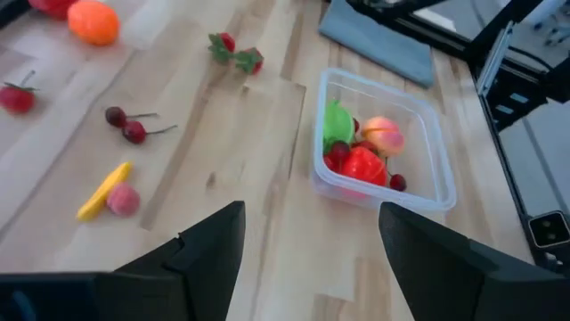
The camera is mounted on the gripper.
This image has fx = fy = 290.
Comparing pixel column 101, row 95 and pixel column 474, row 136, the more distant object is pixel column 474, row 136.
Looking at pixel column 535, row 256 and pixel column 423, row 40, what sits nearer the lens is pixel column 535, row 256.
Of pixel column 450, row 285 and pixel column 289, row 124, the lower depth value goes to pixel column 450, row 285.
